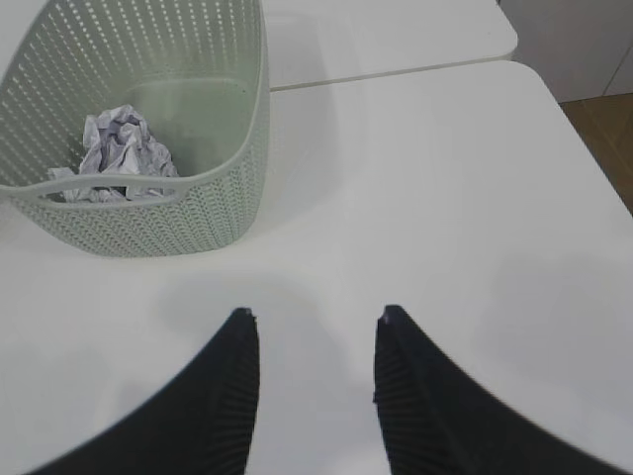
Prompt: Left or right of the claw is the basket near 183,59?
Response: For the basket near 183,59, it's left.

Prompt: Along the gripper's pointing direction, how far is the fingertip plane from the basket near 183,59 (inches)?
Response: About 13.1 in along the axis.

